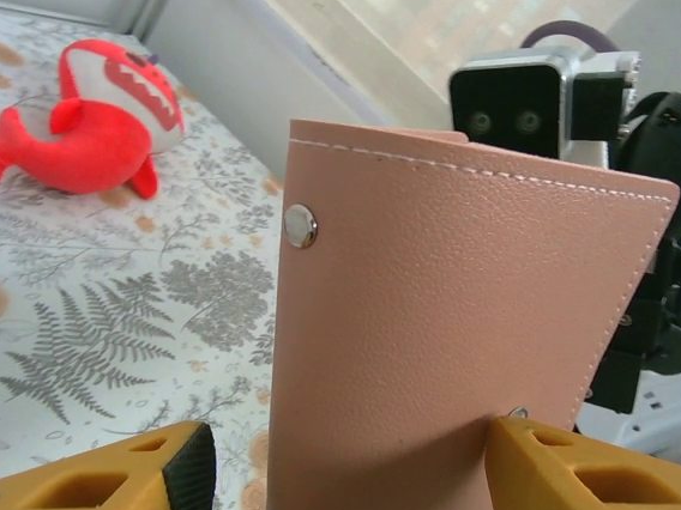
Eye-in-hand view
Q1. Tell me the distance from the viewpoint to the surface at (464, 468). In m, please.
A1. Approx. 0.091 m

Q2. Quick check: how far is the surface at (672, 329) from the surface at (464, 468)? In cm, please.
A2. Approx. 22.4 cm

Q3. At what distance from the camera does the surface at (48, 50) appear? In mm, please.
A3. Approx. 558 mm

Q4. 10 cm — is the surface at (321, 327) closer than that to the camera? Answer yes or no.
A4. Yes

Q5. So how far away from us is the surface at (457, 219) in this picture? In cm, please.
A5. Approx. 7.4 cm

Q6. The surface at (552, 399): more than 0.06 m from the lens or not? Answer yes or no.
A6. Yes

